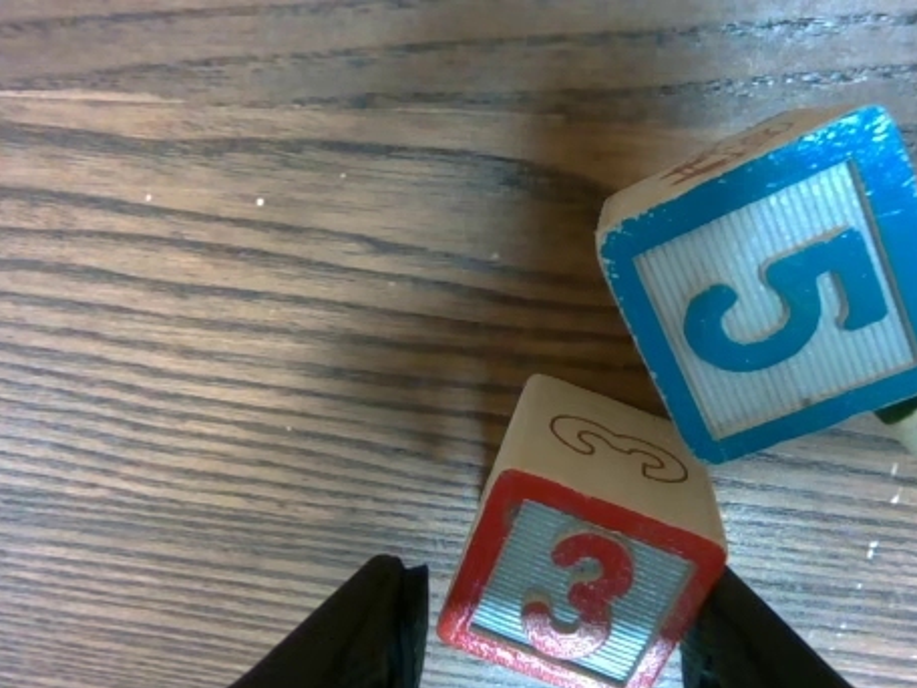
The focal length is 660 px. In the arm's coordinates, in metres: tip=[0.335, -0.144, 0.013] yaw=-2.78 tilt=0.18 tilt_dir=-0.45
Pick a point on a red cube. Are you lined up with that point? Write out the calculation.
Red cube: pixel (576, 584)
Spot straight below the gripper: (522, 594)
Gap right in the picture ≈ 0.008 m
Gap up in the picture ≈ 0.010 m
Picture right, in the arm's axes = (cos(yaw), sin(yaw)) = (cos(-2.78), sin(-2.78)) = (-0.935, -0.354)
Picture up, in the arm's axes = (-sin(yaw), cos(yaw)) = (0.354, -0.935)
Move = gap right × picture right + gap up × picture up = 0.008 × (-0.935, -0.354) + 0.010 × (0.354, -0.935) = (-0.004, -0.012) m
New position = tip + move = (0.335, -0.144) + (-0.004, -0.012) = (0.331, -0.156) m
Length of the move = √((-0.004)² + (-0.012)²) = 0.013 m
Lined up (within 0.02 m)? 0.013 < 0.02, so yes
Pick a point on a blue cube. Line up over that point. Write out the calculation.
Blue cube: pixel (781, 292)
Spot straight below the gripper: (522, 594)
Gap right in the picture ≈ 0.028 m
Gap up in the picture ≈ 0.048 m
Picture right, in the arm's axes = (cos(yaw), sin(yaw)) = (cos(-2.78), sin(-2.78)) = (-0.935, -0.354)
Picture up, in the arm's axes = (-sin(yaw), cos(yaw)) = (0.354, -0.935)
Move = gap right × picture right + gap up × picture up = 0.028 × (-0.935, -0.354) + 0.048 × (0.354, -0.935) = (-0.009, -0.055) m
New position = tip + move = (0.335, -0.144) + (-0.009, -0.055) = (0.326, -0.199) m
Length of the move = √((-0.009)² + (-0.055)²) = 0.056 m
Already lined up (within 0.02 m)? 0.056 ≥ 0.02, so no
